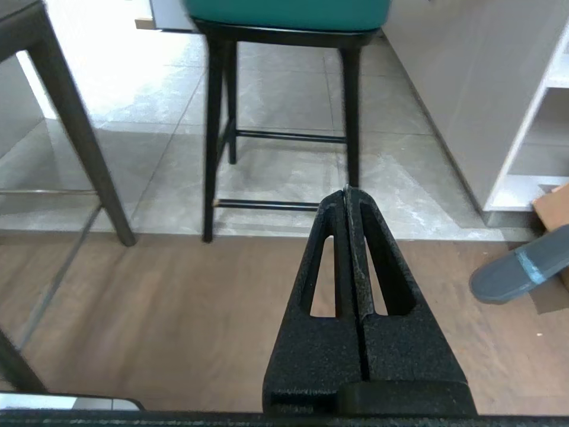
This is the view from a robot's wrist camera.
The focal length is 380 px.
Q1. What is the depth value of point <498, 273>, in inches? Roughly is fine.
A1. 34 inches

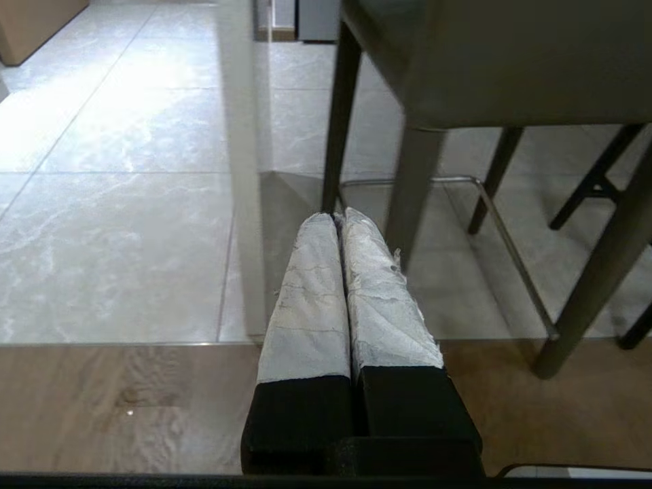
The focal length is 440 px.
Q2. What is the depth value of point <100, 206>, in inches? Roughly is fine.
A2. 45 inches

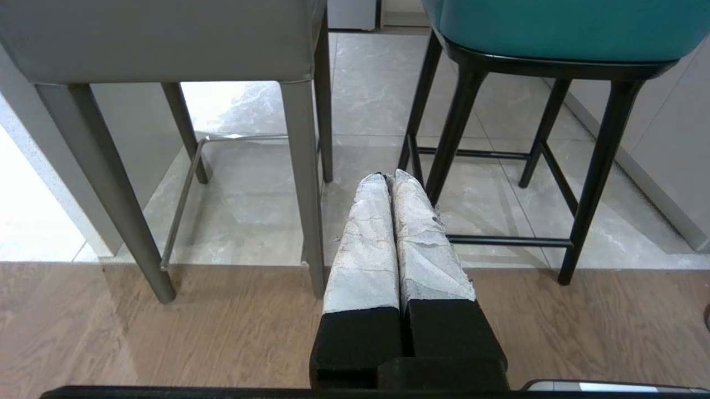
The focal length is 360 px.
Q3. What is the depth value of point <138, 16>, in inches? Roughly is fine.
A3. 16 inches

